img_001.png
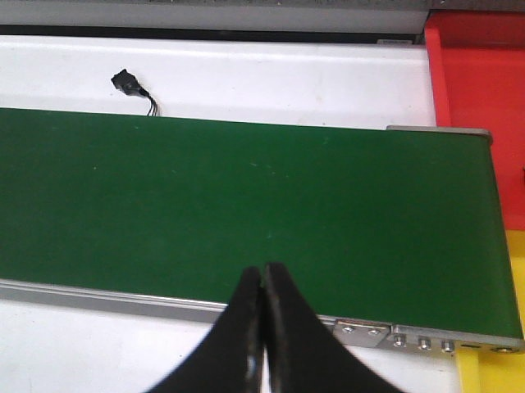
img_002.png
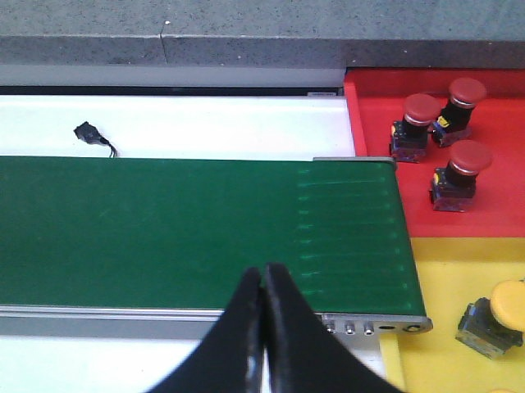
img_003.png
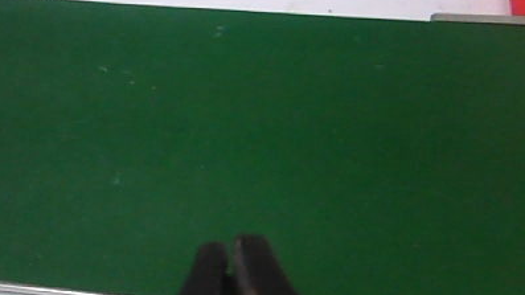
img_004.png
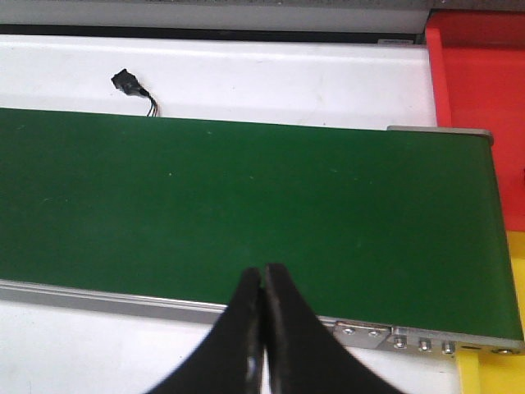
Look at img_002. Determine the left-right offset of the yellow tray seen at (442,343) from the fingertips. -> 15.2 cm right
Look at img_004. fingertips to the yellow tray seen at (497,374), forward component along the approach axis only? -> 12.6 cm
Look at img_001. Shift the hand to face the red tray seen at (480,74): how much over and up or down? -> 22.4 cm right, then 3.2 cm up
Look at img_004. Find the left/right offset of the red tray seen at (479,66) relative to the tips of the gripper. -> 22.4 cm right
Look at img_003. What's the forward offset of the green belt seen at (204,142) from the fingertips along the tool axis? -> 17.1 cm
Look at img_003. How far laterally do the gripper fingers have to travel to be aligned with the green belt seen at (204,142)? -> 1.4 cm left
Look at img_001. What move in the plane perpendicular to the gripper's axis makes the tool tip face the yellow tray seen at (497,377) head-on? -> 16.4 cm right, then 15.6 cm down
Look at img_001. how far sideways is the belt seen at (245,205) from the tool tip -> 1.5 cm left
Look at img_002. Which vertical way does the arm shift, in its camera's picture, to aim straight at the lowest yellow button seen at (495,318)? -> Down
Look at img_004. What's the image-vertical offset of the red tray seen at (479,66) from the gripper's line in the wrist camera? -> 3.9 cm up
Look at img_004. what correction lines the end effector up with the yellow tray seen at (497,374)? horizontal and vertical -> 16.4 cm right, then 15.4 cm down
